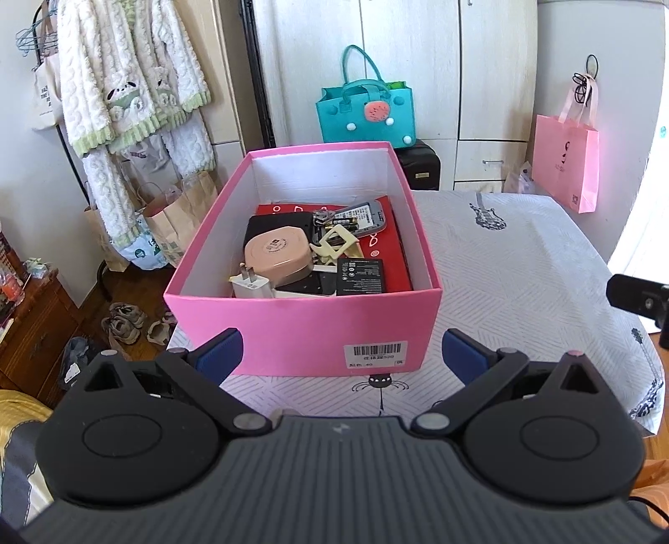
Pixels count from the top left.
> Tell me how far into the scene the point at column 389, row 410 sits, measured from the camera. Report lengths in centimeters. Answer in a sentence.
From where the picture was taken, the point at column 389, row 410 is about 24.9 cm away.
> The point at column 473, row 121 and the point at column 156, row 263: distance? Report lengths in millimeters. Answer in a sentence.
The 3D distance between the point at column 473, row 121 and the point at column 156, row 263 comes to 1473 mm.
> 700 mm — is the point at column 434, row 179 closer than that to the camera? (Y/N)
N.
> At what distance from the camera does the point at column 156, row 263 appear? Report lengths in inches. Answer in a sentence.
The point at column 156, row 263 appears at a camera distance of 47.6 in.
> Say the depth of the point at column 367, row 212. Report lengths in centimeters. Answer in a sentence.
The range from the camera to the point at column 367, row 212 is 42.2 cm.
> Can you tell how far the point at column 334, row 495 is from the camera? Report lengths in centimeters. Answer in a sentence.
Seen from the camera, the point at column 334, row 495 lies at a depth of 4.1 cm.
